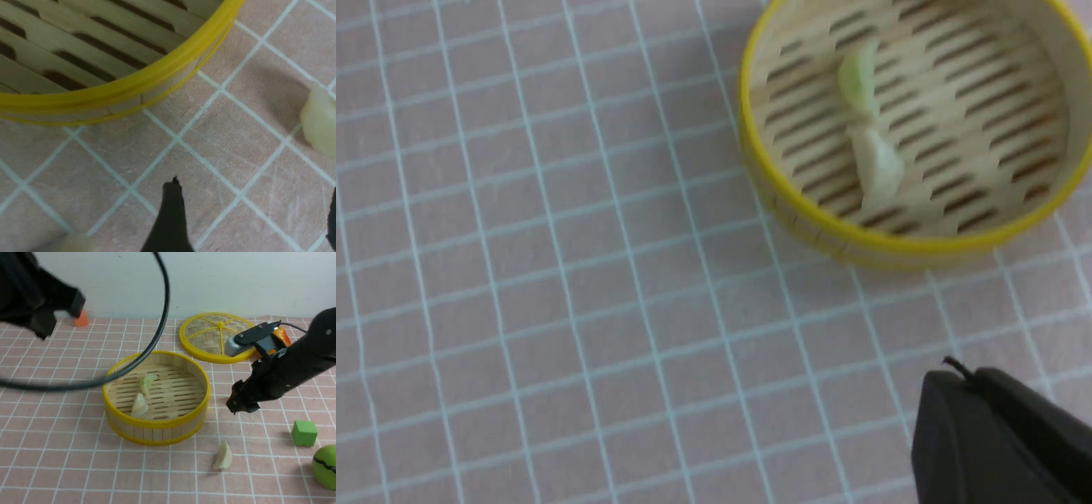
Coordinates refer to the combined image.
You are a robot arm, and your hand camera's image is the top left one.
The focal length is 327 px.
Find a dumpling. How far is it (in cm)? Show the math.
Pixel: (325, 125)
Endpoints: (326, 89), (326, 154)
Size in pixels = 154 − 89 = 65 px
Physical size ≈ 4.5 cm
Depth = focal length × physical size ÷ size in pixels = 327 × 4.5 ÷ 65 = 22.6 cm
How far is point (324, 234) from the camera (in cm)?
20.4
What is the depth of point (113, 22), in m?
0.21
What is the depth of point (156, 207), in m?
0.21
